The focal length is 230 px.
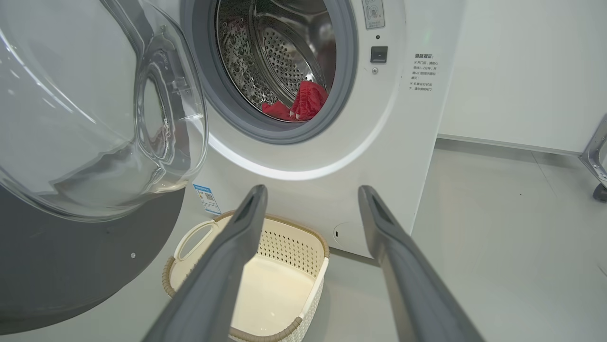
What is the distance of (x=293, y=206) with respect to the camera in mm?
539

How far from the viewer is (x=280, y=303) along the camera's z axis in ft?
1.648

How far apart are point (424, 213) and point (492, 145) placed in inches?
23.08

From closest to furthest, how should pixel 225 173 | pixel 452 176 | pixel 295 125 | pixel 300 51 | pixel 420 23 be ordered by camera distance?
pixel 420 23
pixel 295 125
pixel 225 173
pixel 300 51
pixel 452 176

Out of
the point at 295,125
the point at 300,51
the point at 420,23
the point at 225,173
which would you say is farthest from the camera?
the point at 300,51

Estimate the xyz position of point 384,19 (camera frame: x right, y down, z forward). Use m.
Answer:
(0.104, -0.216, 0.289)

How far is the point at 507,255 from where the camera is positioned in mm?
551

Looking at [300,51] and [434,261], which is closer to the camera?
[434,261]

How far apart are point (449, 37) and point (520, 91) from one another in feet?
2.312

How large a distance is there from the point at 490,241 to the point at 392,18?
600 mm

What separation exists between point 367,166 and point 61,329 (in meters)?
0.741

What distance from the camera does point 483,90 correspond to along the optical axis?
75.5 cm

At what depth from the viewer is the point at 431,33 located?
0.268m

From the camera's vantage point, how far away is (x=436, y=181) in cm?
81.3

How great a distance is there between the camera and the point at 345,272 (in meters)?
0.562

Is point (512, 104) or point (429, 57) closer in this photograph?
point (429, 57)

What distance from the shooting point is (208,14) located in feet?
1.361

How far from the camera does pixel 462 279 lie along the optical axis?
51.8 centimetres

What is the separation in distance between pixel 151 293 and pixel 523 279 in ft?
2.841

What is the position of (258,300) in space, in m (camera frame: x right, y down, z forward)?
(-0.098, 0.248, 0.513)

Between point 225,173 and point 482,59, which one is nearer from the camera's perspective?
point 225,173

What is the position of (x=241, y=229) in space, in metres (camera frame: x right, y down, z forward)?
(-0.022, 0.015, 0.083)

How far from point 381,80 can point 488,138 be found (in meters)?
0.763
